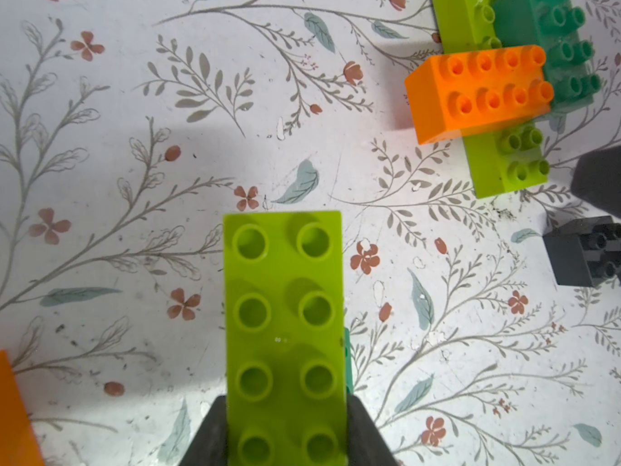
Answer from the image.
Which object has the greater depth, the spot at pixel <584, 143> or the spot at pixel <371, 119>? the spot at pixel <584, 143>
What's the range from the camera to the spot at pixel <71, 270>, in cm? approximately 12.0 cm
Nearer to camera: the spot at pixel <283, 52>, or the spot at pixel <29, 268>? the spot at pixel <29, 268>
The spot at pixel <361, 45> vs the spot at pixel <585, 388>: is the first one farther from the camera? Yes or no? no
